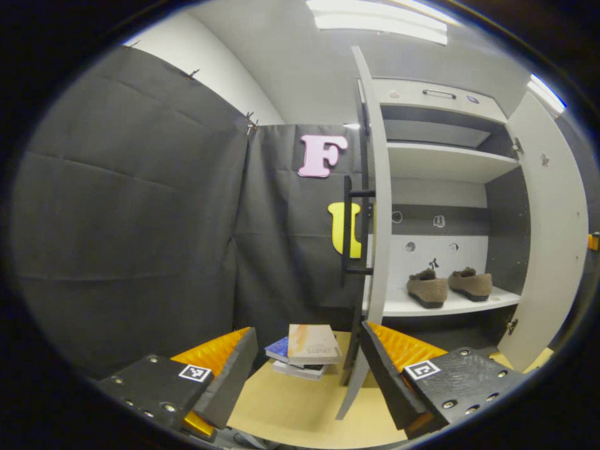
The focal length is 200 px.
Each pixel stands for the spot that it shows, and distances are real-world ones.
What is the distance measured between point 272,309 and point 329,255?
1.619ft

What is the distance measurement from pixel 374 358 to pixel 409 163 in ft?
2.131

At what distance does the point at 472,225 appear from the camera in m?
0.581

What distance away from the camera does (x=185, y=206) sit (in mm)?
786

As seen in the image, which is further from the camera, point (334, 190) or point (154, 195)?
point (334, 190)

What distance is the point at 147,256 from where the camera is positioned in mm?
604

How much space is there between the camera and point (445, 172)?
1.834ft

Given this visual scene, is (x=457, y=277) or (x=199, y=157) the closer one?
(x=457, y=277)

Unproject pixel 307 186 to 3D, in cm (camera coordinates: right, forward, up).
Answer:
(4.0, 102.4, 22.8)

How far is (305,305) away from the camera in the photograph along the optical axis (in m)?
1.013

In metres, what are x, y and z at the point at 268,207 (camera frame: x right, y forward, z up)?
(-0.170, 1.065, 0.106)

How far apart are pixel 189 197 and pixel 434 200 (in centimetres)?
103.9

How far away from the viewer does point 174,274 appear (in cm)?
71.7

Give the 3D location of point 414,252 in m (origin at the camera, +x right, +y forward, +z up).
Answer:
(0.435, 0.669, -0.116)

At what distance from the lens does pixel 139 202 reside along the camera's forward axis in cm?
56.7

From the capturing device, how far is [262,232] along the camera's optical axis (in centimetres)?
106.9

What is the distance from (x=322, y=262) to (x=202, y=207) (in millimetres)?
670

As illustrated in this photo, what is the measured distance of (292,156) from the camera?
3.443 ft

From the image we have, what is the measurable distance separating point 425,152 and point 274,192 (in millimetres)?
780

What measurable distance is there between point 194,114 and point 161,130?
23.1 cm

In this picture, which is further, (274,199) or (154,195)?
(274,199)
